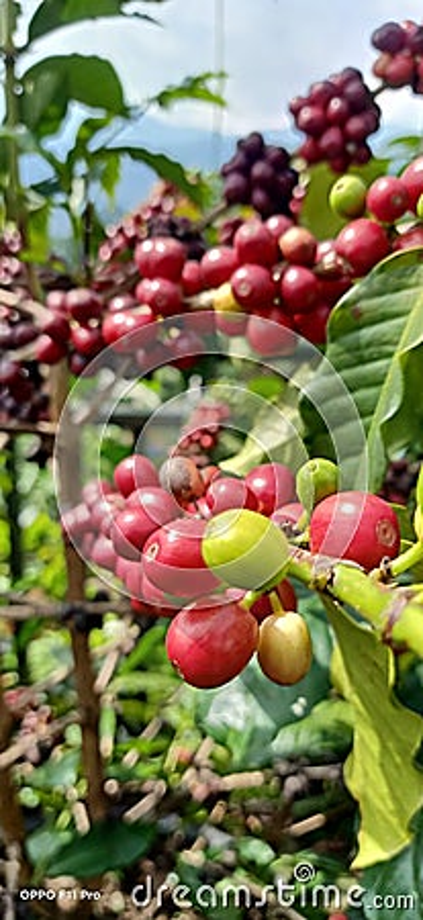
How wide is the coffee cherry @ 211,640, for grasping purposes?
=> 0.015 metres
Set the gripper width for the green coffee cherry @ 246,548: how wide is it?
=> 0.012 metres
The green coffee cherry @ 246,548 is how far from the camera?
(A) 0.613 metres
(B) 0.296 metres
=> B
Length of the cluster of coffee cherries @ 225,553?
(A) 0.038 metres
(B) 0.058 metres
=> B
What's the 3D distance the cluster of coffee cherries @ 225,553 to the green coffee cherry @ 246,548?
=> 0.003 metres
